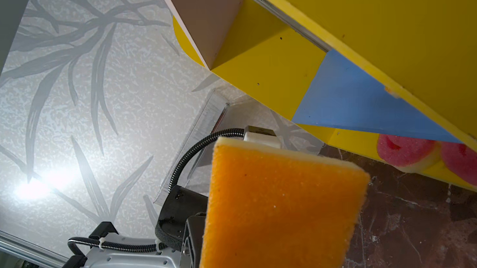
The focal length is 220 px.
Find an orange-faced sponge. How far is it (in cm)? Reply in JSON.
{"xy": [285, 199], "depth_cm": 9.6}
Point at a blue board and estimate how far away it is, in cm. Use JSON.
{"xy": [346, 101], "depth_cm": 35.6}
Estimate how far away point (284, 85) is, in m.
0.61
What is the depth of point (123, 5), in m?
0.64
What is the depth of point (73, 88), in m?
0.67
